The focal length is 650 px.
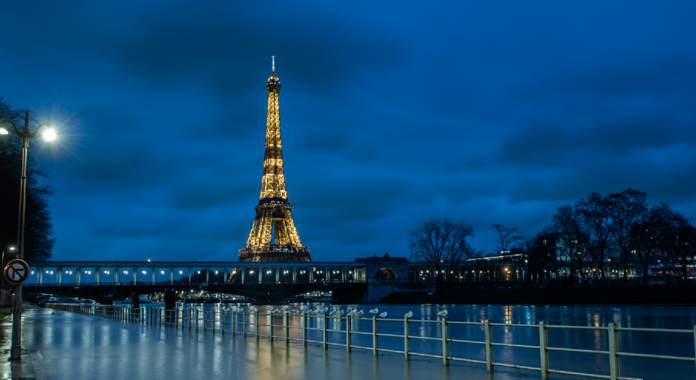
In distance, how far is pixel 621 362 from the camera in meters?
20.0

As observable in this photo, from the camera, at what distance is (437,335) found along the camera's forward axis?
1414 inches

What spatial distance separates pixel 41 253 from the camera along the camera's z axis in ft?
250

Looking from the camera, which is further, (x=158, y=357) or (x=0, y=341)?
(x=0, y=341)

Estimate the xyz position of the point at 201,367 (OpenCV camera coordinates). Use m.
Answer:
(-3.51, 4.25, 15.56)

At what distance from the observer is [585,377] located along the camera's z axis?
1498 centimetres

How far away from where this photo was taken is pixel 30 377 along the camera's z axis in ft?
43.1

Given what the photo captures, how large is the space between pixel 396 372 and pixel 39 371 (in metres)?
8.20

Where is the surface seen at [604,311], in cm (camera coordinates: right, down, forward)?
(2467, 1167, 6331)

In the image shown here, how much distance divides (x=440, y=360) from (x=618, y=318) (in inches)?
1430

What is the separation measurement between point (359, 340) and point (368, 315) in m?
44.2

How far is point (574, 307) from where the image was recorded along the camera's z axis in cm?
7560

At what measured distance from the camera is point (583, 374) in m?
12.3

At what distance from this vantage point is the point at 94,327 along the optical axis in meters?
37.7

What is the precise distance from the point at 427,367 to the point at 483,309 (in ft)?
209

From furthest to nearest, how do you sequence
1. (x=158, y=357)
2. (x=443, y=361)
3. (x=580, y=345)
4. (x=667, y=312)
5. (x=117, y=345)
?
(x=667, y=312) → (x=580, y=345) → (x=117, y=345) → (x=158, y=357) → (x=443, y=361)

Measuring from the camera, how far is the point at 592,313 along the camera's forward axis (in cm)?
6001

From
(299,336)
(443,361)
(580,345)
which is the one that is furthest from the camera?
(299,336)

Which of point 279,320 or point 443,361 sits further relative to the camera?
point 279,320

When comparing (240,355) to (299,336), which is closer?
(240,355)

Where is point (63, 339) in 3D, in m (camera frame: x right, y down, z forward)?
(-11.96, 6.28, 27.14)

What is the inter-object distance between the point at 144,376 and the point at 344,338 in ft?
61.7

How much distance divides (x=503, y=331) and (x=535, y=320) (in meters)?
10.7
